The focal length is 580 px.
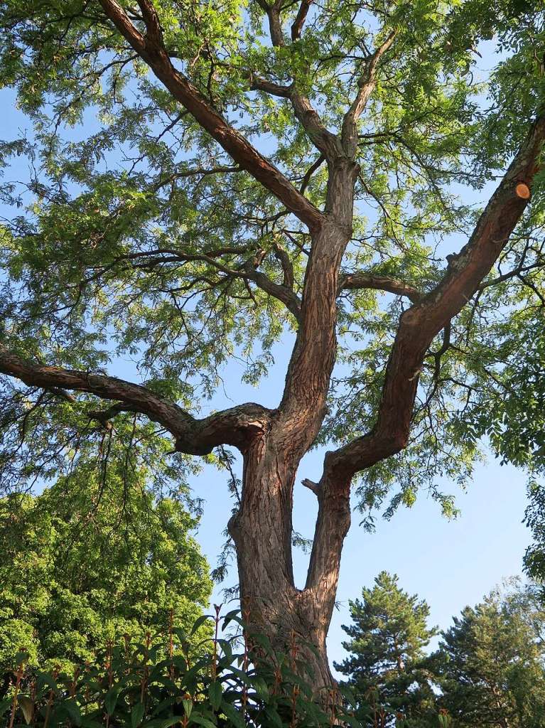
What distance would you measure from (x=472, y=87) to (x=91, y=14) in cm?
519

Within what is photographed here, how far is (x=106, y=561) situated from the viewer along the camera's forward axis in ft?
22.9

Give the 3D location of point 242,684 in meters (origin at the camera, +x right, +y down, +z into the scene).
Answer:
(-0.11, 1.14, 2.05)

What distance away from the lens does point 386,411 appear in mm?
5602

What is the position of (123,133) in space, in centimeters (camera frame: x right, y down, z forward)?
(-188, -290, 727)

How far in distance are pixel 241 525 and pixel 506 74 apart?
397 cm

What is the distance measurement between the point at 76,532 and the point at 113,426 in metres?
1.31

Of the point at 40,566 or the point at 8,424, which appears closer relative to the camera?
the point at 8,424

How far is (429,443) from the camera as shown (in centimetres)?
829

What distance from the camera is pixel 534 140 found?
177 inches

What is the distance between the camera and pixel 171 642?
224 centimetres

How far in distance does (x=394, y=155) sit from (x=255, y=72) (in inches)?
121

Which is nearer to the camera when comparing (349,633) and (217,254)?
(217,254)

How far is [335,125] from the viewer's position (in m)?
9.23

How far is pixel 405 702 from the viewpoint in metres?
23.5

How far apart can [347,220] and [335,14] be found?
295 cm

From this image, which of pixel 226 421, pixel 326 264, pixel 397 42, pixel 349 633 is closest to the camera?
pixel 226 421

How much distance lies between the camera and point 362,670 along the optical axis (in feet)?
87.0

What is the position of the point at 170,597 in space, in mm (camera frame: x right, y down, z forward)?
(-2928, 6679, 16547)

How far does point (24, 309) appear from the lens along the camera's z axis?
6.53 metres

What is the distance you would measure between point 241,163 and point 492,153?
8.12 feet

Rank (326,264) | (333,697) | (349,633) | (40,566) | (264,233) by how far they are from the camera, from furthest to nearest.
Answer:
(349,633) → (40,566) → (264,233) → (326,264) → (333,697)

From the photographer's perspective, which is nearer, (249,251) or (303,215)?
(303,215)
